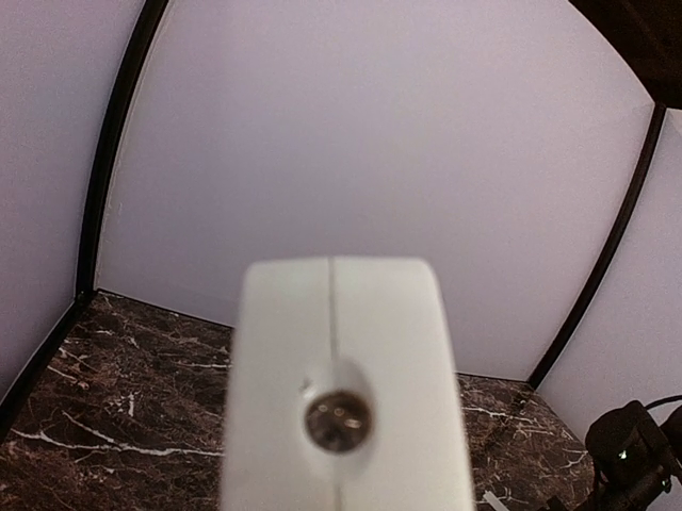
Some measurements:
Where along the depth axis is the point at (492,333), counting from the camera?
(A) 85.4 centimetres (B) 173.3 centimetres (C) 351.6 centimetres
Answer:
A
depth check: the point at (509,25) vs the point at (78,141), which is farther
(A) the point at (509,25) (B) the point at (78,141)
Answer:
A
how far is the point at (509,25) from the point at (492,333) in real life
(A) 128.9 centimetres (B) 72.3 centimetres
Answer:
B
Tell me: the point at (277,106) or the point at (521,350), which is nearer the camera?
(A) the point at (521,350) (B) the point at (277,106)
Answer:
B
Is the point at (270,311) further away from the camera than the point at (516,350)?
(A) Yes (B) No
Answer:
B
Using depth, how far is the point at (78,141) from the point at (521,350)?
(A) 181.8 centimetres (B) 110.9 centimetres (C) 298.1 centimetres (D) 488.9 centimetres
Answer:
B
